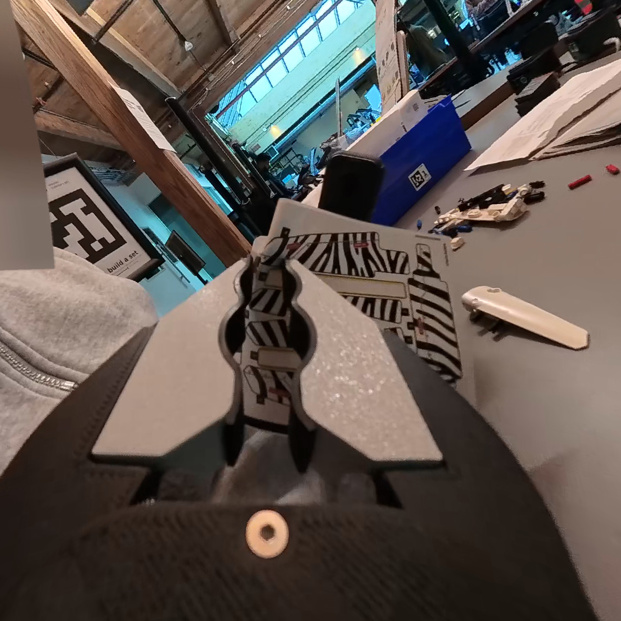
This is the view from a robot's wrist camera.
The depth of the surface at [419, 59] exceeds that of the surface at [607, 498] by 327.1 centimetres.
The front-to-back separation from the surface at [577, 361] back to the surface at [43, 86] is 293.7 centimetres.
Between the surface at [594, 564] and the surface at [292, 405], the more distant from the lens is the surface at [594, 564].
